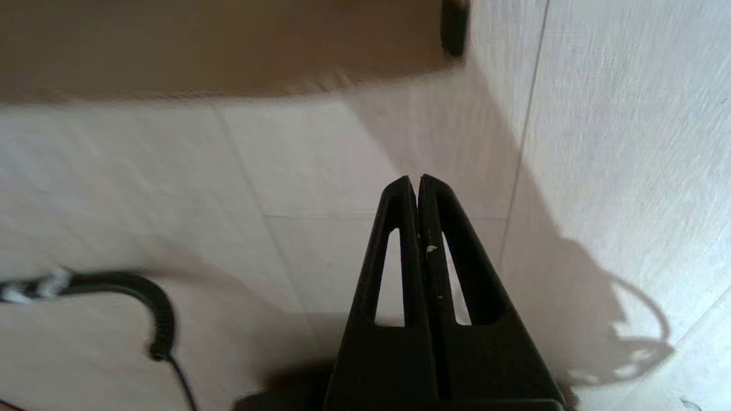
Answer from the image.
Q1. Tell me the depth offset from point (205, 3) to point (170, 259). Tell me briefly.
A1. By about 8.3 inches.

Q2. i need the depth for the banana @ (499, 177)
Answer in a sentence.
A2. I can't find the banana in this picture.

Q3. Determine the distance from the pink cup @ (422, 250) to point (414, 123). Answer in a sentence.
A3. I don't see the pink cup anywhere in the frame.

Q4. What's the distance to point (669, 332) from the camera position? Tell me briefly.
A4. 17.4 inches.

Q5. The floor @ (624, 127) or point (481, 172): which one is nearer the camera? Answer in a sentence.
A5. The floor @ (624, 127) is closer.

